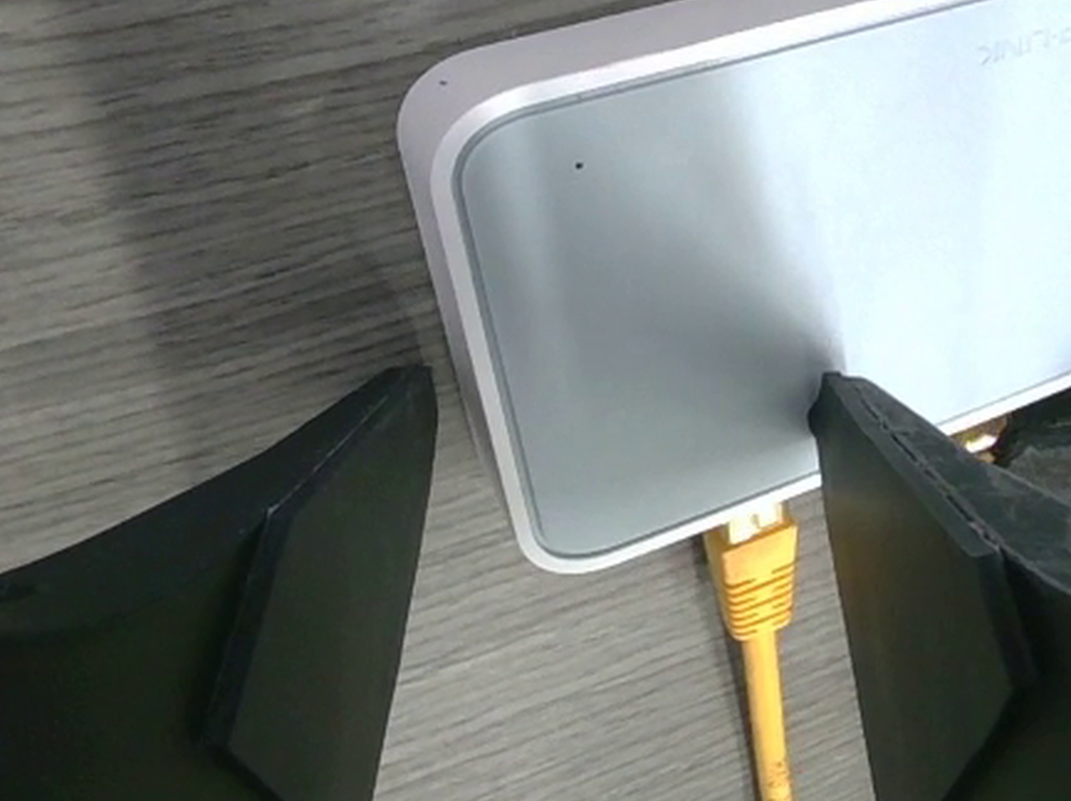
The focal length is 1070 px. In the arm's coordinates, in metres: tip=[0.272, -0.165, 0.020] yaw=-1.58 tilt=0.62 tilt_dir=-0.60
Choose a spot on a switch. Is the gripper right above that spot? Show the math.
Switch: pixel (805, 260)
Where the gripper would land: (617, 393)
Error right in the image ≈ 0.022 m
Error up in the image ≈ 0.021 m
Image right, in the arm's axes = (cos(yaw), sin(yaw)) = (cos(-1.58), sin(-1.58)) = (-0.009, -1.000)
Image up, in the arm's axes = (-sin(yaw), cos(yaw)) = (1.000, -0.009)
Move = error right × image right + error up × image up = 0.022 × (-0.009, -1.000) + 0.021 × (1.000, -0.009) = (0.021, -0.022) m
Target = tip + move = (0.272, -0.165) + (0.021, -0.022) = (0.293, -0.187) m
Distance to move = √(0.021² + (-0.022)²) = 0.030 m
Lined up (within 0.02 m)? 0.030 ≥ 0.02, so no
